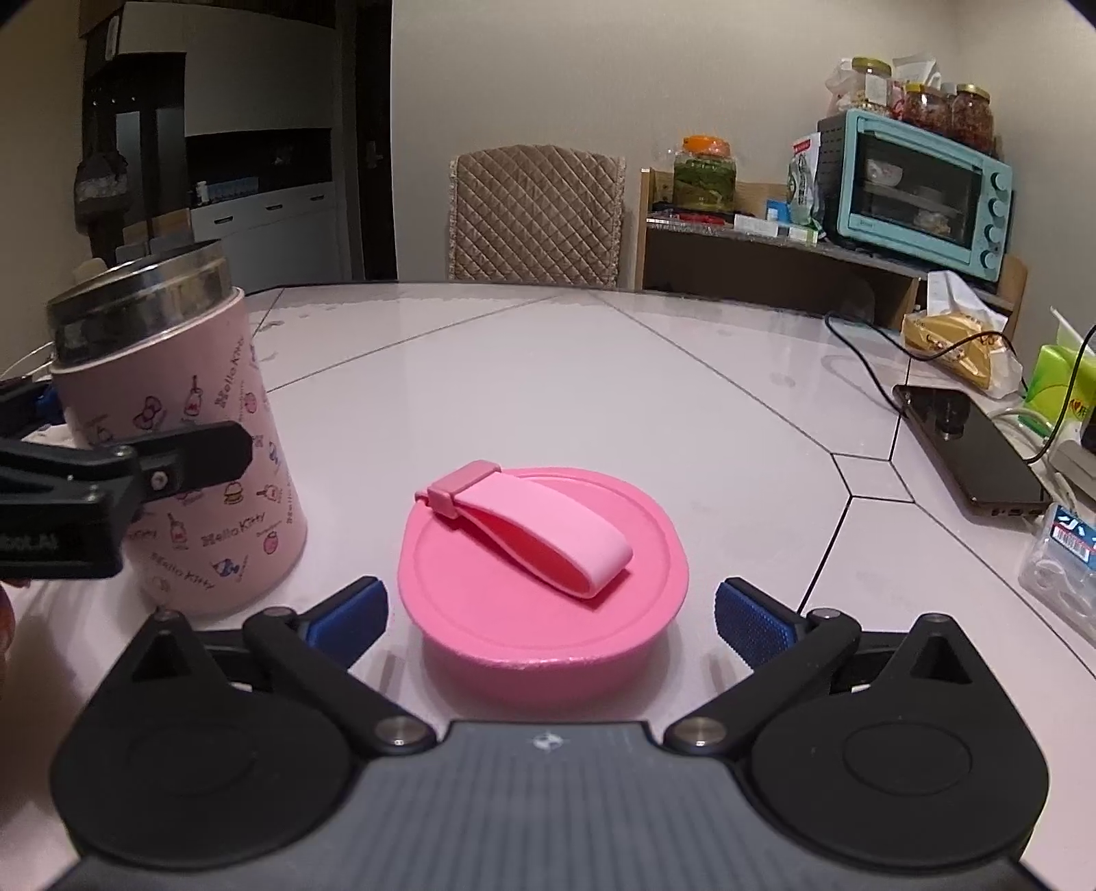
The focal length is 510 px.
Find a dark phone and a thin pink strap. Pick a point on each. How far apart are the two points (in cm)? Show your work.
Dark phone: at (987, 471), depth ≈ 22.9 cm
Thin pink strap: at (573, 549), depth ≈ 14.0 cm
Difference across the image ≈ 26.5 cm
Depth difference = 22.9 - 14.0 = 8.9 cm
Distance = √(difference across the image² + depth difference²) = √(26.5² + 8.9²) = 28.0 cm
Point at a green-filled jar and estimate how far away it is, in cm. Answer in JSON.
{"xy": [705, 171], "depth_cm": 96.4}
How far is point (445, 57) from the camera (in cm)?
104.6
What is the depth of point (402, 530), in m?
0.21
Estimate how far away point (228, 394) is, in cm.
14.5
